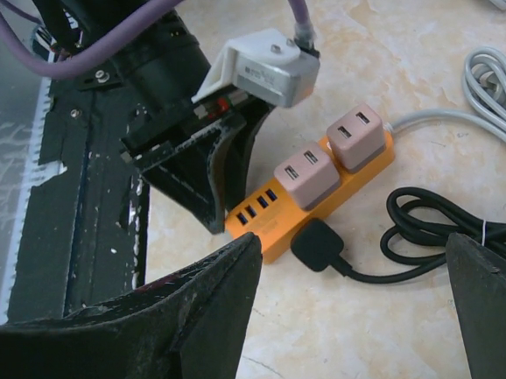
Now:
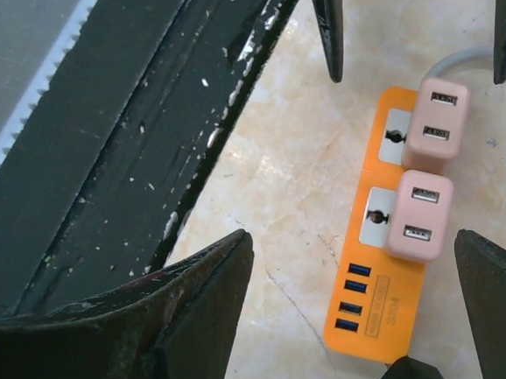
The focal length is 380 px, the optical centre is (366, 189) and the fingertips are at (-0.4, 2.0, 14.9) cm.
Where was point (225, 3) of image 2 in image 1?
[105, 196]
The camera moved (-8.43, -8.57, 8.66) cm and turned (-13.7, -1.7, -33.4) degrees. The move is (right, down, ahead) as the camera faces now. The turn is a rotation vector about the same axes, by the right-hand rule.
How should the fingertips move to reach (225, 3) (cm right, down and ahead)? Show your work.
In image 1: (105, 196)
Lens distortion: small
Without the rotation = (105, 196) rotated by (13.7, 1.7, 33.4) degrees = (170, -42)
Disparity in x = 170 - 225 = -55 px
Pixels from centre = 170 - 366 = -196 px
Depth = (focal length · move right - pixels from centre · move ahead) / disparity = (380 · (-8.43) - (-196) · 8.66) / (-55) = (-3203.4 - (-1697.36)) / (-55) = -1506.04 / (-55) = 27.4 cm
Right of the camera ≈ -10.2 cm
Down from the camera ≈ -13.5 cm
Offset = (right, down, depth) - fingertips = (-10.2, -13.5, 27.4) - (-0.4, 2.0, 14.9) = (-9.8, -15.5, 12.5) cm
Between the fingers? no
